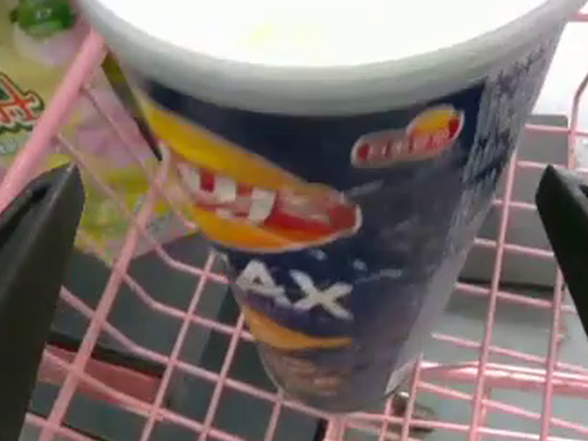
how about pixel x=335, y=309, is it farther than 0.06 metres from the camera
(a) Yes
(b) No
(a) Yes

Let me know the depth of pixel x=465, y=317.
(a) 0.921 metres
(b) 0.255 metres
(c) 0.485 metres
(a) 0.921 metres

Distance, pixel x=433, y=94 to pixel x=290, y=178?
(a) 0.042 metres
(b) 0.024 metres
(b) 0.024 metres

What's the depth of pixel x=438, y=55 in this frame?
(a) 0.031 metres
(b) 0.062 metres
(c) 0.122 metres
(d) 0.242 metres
(b) 0.062 metres

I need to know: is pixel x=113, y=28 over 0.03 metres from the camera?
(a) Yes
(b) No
(a) Yes

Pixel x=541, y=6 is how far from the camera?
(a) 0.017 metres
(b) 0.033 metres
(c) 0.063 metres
(c) 0.063 metres

